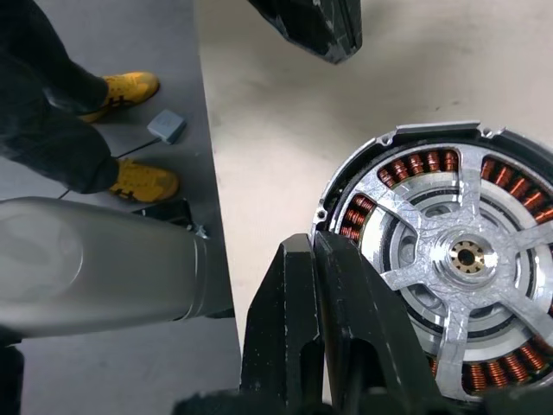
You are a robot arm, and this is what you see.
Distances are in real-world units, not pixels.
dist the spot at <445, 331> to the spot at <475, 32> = 13.3 cm.
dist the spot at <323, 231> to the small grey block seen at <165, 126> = 81.5 cm.
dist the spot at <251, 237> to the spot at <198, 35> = 10.2 cm.
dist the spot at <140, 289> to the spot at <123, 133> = 71.8 cm.
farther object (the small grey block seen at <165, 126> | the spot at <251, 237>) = The small grey block seen at <165, 126>.
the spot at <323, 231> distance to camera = 9.9 cm.
